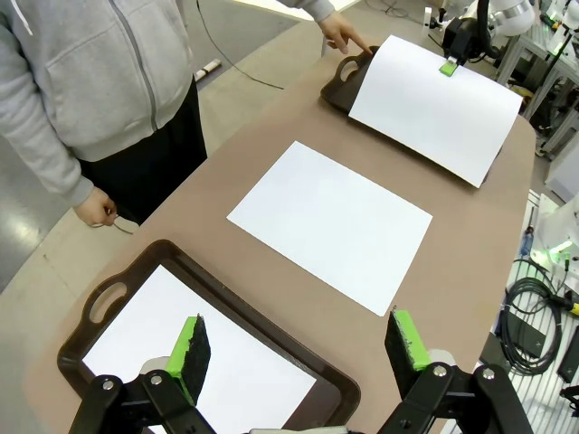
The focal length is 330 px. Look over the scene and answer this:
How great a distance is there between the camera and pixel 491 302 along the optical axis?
1.637ft

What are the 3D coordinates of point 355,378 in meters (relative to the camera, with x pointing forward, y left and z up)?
(0.439, -0.089, -0.214)

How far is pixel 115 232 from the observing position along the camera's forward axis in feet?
5.010

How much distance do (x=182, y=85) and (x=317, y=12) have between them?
0.351 meters

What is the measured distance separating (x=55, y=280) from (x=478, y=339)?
6.027ft

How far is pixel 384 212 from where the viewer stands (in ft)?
1.854

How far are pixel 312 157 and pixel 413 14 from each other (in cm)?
335.0

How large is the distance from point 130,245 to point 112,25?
1.205ft

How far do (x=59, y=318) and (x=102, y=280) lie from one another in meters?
1.274

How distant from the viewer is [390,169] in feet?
1.995

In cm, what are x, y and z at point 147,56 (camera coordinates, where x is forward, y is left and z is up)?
(45.7, 24.9, 29.8)

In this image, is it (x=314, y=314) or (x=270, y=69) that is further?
(x=270, y=69)

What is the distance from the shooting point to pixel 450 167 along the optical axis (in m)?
0.577

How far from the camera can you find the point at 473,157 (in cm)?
54.4

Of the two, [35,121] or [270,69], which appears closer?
[35,121]

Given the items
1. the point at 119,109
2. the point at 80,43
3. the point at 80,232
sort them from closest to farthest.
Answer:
1. the point at 80,43
2. the point at 119,109
3. the point at 80,232

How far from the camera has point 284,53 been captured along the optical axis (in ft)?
7.074

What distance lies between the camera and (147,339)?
0.444 meters

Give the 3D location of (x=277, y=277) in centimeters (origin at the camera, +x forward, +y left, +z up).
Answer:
(50.3, 2.8, -6.9)

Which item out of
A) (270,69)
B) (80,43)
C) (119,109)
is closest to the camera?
(80,43)

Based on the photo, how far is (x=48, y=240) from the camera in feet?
4.897

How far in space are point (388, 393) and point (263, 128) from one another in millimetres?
537

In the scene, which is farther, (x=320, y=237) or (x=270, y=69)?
(x=270, y=69)
